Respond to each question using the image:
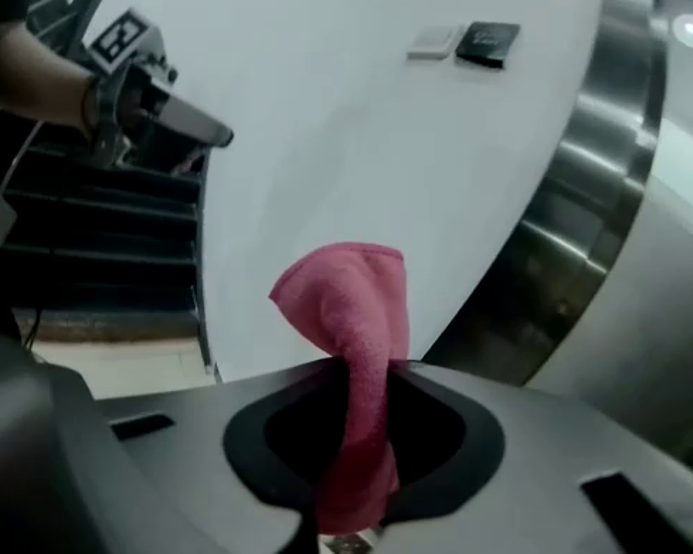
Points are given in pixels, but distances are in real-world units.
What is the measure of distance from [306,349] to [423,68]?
559mm

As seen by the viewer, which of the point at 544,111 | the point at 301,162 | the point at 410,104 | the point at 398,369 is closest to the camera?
the point at 398,369

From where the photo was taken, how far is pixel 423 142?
0.824 feet

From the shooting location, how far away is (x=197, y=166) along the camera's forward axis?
1.206 m

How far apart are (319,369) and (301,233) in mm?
381

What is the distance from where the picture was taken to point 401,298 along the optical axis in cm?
10.6

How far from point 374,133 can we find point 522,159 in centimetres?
23.2

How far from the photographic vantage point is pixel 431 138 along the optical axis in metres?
0.242

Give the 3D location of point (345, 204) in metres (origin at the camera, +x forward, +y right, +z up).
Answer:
(0.354, -0.004, 0.124)

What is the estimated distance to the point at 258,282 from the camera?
0.574 metres

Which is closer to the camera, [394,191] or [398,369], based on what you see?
[398,369]

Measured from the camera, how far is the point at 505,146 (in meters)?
0.180

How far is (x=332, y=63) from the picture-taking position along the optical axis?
38.0 cm

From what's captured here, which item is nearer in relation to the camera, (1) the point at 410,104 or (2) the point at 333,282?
(2) the point at 333,282

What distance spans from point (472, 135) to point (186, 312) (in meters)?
1.263

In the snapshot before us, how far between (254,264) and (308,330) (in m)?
0.537

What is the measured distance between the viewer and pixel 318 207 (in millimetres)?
403

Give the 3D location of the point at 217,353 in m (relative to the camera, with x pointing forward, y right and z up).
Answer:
(0.892, -0.582, -0.354)

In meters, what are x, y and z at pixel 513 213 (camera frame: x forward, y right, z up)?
(0.184, 0.181, 0.065)

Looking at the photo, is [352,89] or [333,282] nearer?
[333,282]

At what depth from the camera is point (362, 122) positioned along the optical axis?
0.324 metres

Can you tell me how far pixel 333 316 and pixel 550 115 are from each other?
30.8cm

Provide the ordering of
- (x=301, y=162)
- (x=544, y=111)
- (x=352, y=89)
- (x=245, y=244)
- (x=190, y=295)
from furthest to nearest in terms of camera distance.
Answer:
(x=190, y=295) → (x=245, y=244) → (x=301, y=162) → (x=352, y=89) → (x=544, y=111)
